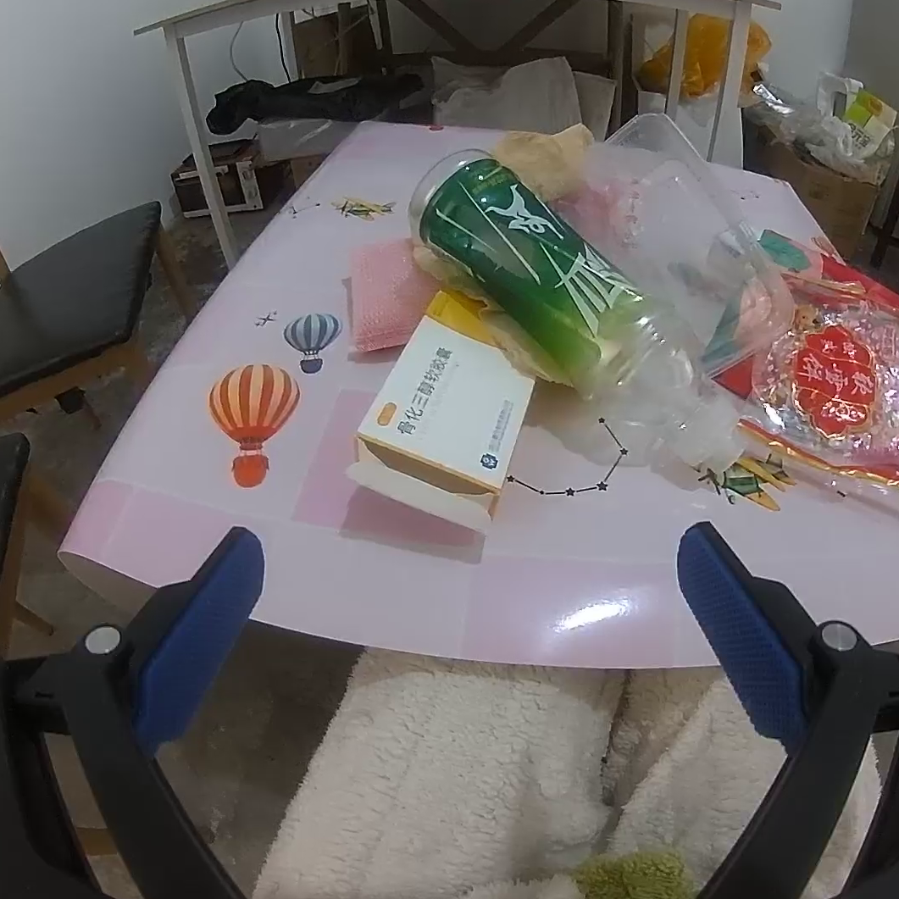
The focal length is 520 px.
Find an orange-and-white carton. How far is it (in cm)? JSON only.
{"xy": [445, 426], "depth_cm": 25.4}
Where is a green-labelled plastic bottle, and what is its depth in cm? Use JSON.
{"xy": [538, 274], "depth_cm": 28.5}
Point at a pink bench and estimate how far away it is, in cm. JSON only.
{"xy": [555, 570], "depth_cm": 23.6}
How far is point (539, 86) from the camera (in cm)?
128.2
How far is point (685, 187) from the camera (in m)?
0.321
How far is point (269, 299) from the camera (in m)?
0.392
